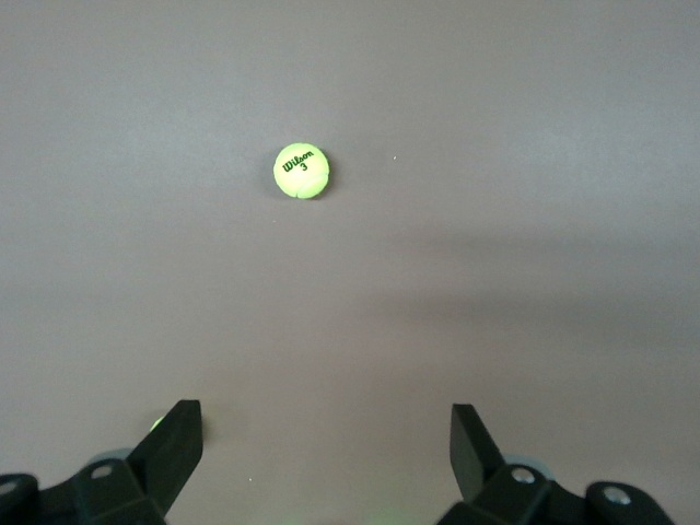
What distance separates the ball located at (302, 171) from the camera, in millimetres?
510 millimetres
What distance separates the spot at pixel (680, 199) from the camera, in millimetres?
580 millimetres
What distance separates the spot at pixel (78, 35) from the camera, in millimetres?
541 millimetres
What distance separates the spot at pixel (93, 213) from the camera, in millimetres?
583 millimetres
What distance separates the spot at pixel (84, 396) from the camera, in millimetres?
635 millimetres
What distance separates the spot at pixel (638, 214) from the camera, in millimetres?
583 millimetres
